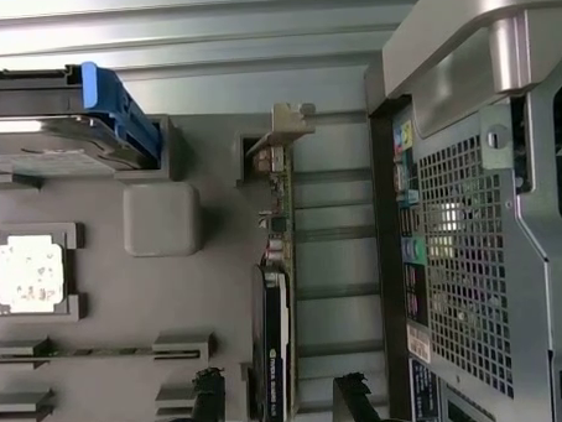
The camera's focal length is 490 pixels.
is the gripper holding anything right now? no, it looks open and empty
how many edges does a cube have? twelve
i need the depth for the gpu near <279, 313>
I need it in meters. Number only. 0.250
How far away does point <227, 282> sit from the point where this was shot? I need it in meters. Number only. 0.326
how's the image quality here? a bit soft, but well lit
i need the depth for point <358, 254>
I need it in meters. Number only. 0.338
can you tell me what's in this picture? a grey holder with computer parts slotted into it sits next to an open metal computer case, with dark gripper fingertips at the bottom edge.
